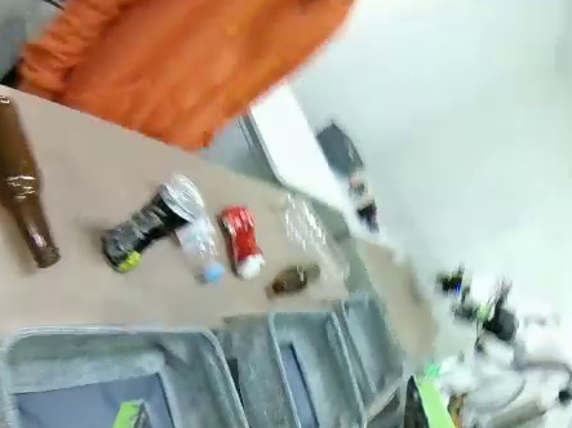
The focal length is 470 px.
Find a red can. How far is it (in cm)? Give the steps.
Position in the image: (240, 239)
Opposite edges: (231, 205), (252, 276)
Span in the image = √((252 − 231)² + (276 − 205)²) = 74 px
True span ≈ 13.1 cm
Depth = focal length × true span ÷ span in the image = 470 × 13.1 ÷ 74 = 83.2 cm
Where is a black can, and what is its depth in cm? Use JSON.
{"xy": [138, 230], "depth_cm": 51.1}
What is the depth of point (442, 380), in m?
1.953
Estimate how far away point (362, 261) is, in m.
2.039
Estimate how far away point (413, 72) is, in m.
2.992
